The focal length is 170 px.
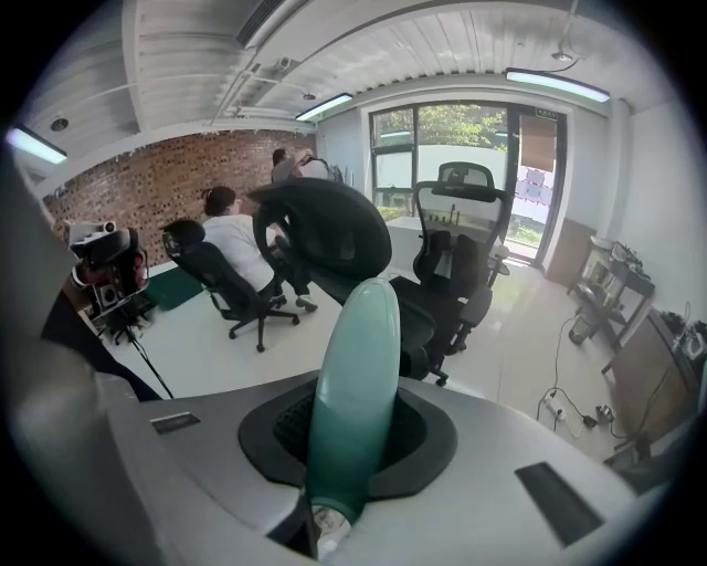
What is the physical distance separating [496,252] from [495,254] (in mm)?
25

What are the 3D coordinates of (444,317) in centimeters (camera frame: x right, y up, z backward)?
(62.0, -22.2, -98.2)

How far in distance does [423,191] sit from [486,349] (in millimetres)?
1671

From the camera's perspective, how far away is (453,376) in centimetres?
124.6

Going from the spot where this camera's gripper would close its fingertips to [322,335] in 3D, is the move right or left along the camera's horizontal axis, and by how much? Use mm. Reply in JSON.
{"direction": "left", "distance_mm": 291}

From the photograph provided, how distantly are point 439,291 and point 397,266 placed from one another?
174.8cm

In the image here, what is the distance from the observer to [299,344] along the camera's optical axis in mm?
1732

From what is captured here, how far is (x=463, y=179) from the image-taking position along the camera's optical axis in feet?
2.720

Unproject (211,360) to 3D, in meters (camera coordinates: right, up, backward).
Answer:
(-1.599, -0.905, -1.525)

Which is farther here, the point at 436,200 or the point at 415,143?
the point at 415,143

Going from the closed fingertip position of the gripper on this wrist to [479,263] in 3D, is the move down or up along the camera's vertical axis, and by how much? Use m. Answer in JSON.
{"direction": "up", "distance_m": 0.195}

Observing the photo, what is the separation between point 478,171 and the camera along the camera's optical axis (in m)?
0.773

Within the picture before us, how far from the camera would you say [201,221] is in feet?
9.661

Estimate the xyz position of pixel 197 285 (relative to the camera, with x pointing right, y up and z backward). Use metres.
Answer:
(-3.057, -0.045, -2.699)

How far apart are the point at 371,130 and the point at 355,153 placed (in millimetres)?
812

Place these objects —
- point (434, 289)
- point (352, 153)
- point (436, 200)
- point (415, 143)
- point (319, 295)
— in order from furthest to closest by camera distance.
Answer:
point (352, 153) > point (415, 143) > point (319, 295) > point (434, 289) > point (436, 200)

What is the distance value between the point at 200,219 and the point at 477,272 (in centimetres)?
487.7

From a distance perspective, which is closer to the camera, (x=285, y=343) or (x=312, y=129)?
(x=285, y=343)

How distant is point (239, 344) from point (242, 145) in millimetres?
4463

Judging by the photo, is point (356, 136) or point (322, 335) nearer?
point (322, 335)

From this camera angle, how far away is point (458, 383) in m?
1.182

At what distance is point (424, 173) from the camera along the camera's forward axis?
3531 mm

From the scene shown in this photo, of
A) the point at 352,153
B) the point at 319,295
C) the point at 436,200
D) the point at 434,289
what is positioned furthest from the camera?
the point at 352,153

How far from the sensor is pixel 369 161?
4141mm

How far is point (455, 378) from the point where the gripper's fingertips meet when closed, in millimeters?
1677

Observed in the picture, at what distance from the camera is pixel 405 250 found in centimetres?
267.8

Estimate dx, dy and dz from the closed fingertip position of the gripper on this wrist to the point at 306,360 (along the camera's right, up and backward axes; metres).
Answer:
(-0.411, -0.720, -1.449)
